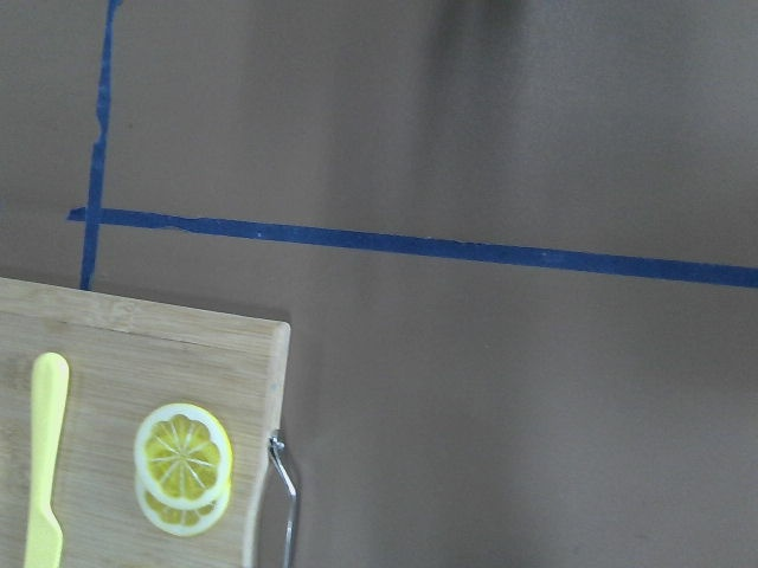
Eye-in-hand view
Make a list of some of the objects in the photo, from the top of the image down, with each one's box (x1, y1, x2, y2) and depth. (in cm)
- blue tape: [79, 0, 121, 290], 34.6 cm
- blue tape: [101, 208, 758, 288], 29.1 cm
- wooden cutting board: [0, 278, 289, 568], 32.3 cm
- yellow plastic knife: [24, 353, 69, 568], 32.4 cm
- yellow lemon slice: [134, 404, 232, 510], 30.9 cm
- yellow lemon slice: [135, 476, 231, 537], 31.2 cm

